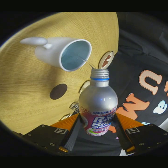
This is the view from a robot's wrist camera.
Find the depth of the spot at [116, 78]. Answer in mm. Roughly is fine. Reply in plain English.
Maybe 647mm.
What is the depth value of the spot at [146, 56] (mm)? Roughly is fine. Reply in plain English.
It's 538mm away.
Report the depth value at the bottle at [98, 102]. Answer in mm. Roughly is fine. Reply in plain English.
Estimated at 96mm.
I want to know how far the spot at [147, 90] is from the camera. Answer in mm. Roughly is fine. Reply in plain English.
Close to 535mm.
